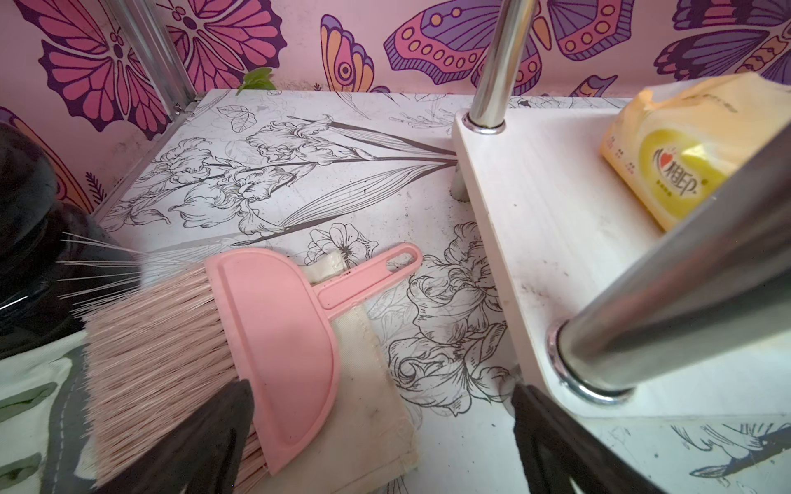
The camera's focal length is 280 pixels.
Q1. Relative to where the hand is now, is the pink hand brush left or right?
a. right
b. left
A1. b

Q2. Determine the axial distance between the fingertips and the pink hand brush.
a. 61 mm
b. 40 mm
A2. a

